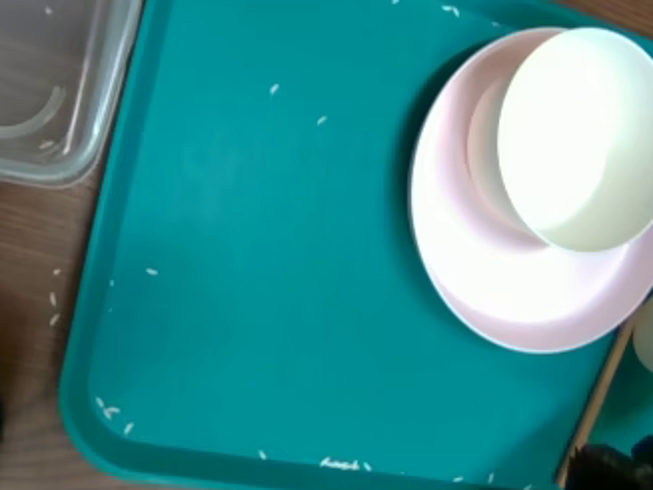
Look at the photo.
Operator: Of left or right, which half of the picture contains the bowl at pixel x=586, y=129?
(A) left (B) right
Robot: B
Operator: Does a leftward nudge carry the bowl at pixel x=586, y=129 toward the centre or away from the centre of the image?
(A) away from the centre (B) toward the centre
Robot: B
